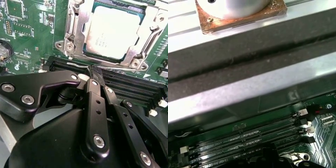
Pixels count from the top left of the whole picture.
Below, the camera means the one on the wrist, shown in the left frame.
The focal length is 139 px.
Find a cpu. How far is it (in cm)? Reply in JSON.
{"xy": [115, 31], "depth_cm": 12.1}
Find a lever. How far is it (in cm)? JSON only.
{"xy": [75, 64], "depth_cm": 15.6}
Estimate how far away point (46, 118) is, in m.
0.158
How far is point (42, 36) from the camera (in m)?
0.144
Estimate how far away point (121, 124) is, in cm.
8.6
